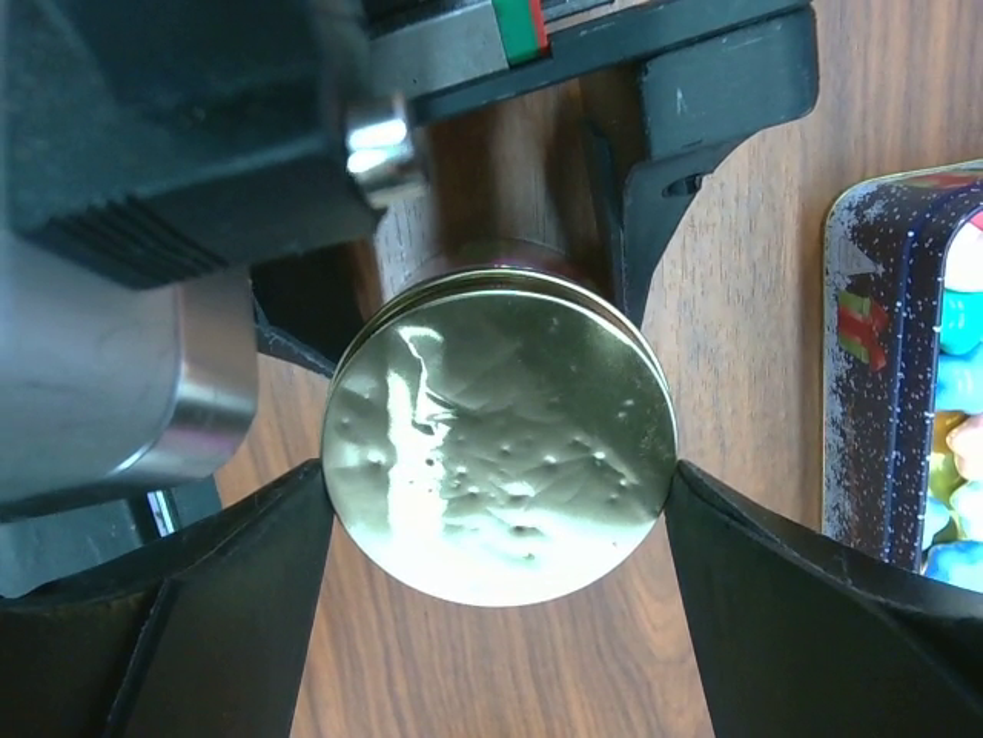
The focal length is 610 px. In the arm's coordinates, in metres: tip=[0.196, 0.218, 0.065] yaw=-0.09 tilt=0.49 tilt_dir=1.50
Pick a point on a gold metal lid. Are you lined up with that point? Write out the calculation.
Gold metal lid: pixel (499, 454)
Where the gripper would land: (498, 451)
Offset right in the picture ~ 0.001 m
Offset up in the picture ~ 0.005 m
Picture right, in the arm's axes = (cos(yaw), sin(yaw)) = (cos(-0.09), sin(-0.09)) = (0.996, -0.090)
Picture up, in the arm's axes = (-sin(yaw), cos(yaw)) = (0.090, 0.996)
Move = offset right * picture right + offset up * picture up = 0.001 * (0.996, -0.090) + 0.005 * (0.090, 0.996) = (0.001, 0.005) m
Goal = tip + move = (0.196, 0.218) + (0.001, 0.005) = (0.197, 0.223) m
Distance to move = sqrt(0.001**2 + 0.005**2) = 0.005 m
Lined up (within 0.02 m)? 0.005 < 0.02, so yes
